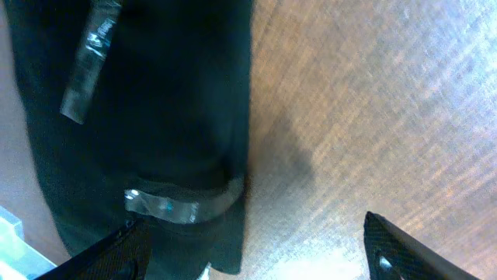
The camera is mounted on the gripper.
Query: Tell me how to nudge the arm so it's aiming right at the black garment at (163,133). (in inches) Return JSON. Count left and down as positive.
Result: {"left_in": 1.7, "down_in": -0.7}
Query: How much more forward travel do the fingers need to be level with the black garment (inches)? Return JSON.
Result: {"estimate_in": 1.9}
